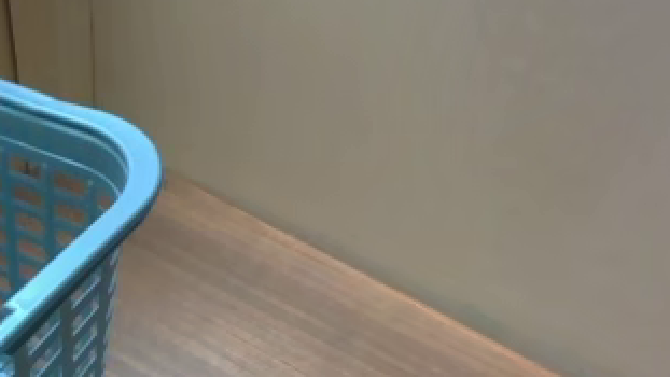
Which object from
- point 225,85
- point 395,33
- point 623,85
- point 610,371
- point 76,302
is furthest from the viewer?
point 225,85

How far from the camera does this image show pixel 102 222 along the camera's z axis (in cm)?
32.9

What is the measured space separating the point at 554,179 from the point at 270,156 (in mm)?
290

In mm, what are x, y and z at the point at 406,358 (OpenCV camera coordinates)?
(64, 160, 668)

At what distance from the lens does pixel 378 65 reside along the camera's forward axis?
0.653m

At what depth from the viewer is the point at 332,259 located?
76.4 centimetres

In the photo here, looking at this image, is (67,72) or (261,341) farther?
(67,72)

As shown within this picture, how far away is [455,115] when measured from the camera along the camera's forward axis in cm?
64.0

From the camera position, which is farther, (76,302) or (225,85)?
(225,85)

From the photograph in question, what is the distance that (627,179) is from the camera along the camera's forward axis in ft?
1.956

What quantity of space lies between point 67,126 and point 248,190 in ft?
1.319

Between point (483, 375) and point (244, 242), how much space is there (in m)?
0.279

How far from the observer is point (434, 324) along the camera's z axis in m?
0.711

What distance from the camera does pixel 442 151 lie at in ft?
2.168

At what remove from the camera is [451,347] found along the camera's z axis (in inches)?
27.20

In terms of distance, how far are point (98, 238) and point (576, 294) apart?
0.478 m

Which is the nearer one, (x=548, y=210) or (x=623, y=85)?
(x=623, y=85)

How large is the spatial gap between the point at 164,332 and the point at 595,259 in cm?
38.9

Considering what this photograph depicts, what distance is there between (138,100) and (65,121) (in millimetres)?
432

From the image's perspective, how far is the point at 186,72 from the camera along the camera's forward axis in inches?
30.18

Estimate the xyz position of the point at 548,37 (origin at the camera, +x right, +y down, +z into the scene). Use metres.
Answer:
(0.161, -0.116, 0.574)

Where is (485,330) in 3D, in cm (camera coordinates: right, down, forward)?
(14.7, 14.3, 72.7)

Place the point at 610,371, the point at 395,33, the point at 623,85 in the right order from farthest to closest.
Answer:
1. the point at 610,371
2. the point at 395,33
3. the point at 623,85
